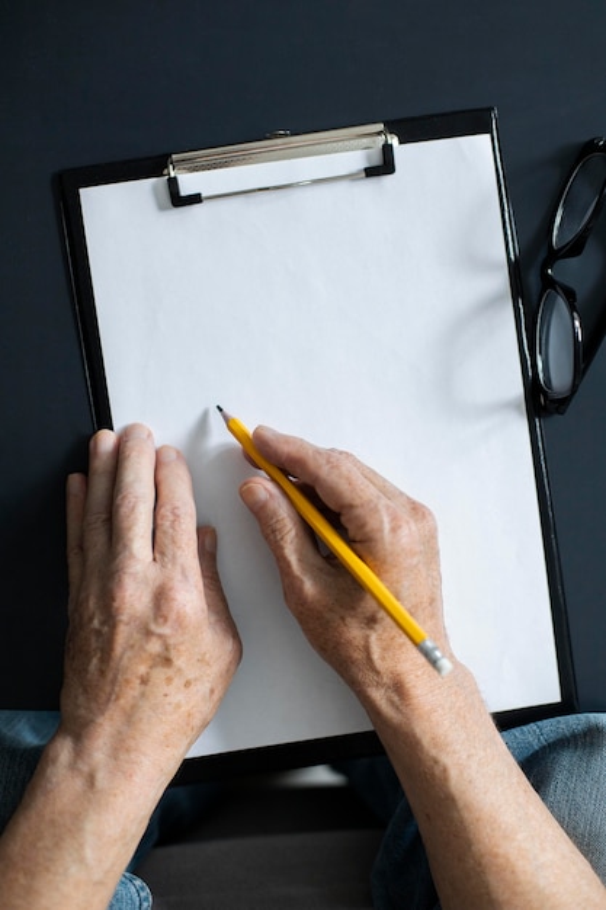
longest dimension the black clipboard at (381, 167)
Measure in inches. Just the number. 12.7
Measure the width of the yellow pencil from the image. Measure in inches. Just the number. 0.3
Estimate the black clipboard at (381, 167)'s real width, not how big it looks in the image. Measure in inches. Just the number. 8.9
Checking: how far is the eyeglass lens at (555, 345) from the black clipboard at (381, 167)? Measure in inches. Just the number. 5.1
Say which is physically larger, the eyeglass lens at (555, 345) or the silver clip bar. silver clip bar
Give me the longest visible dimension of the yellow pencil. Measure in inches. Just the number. 6.5
